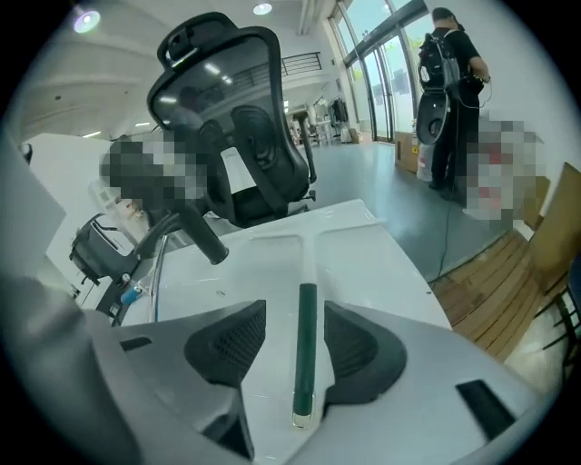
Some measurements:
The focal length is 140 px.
Is the distance from the camera to the point at column 274, row 163 greater than the distance to the point at column 327, row 195? Answer yes or no. -> no
Where along the depth axis is the point at column 406, row 133, counting from the camera? Give it in centimetres. Just the number. -> 112.8
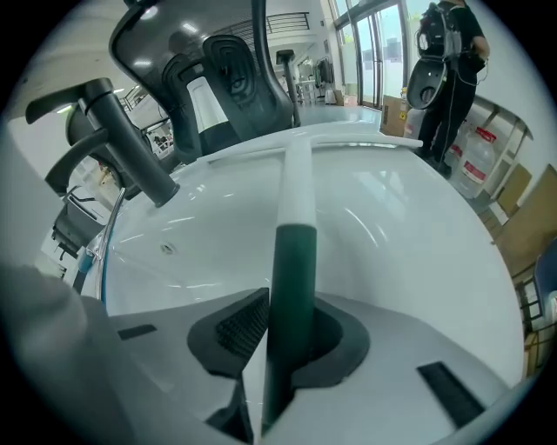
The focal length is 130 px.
Is the distance from the camera to the point at column 204, row 147 greater than the distance to the point at column 171, row 258? Answer yes or no. -> yes
Where along the depth axis is the point at column 265, row 102, counting from the camera? Give it in centimetres. Just the number. -> 32.8
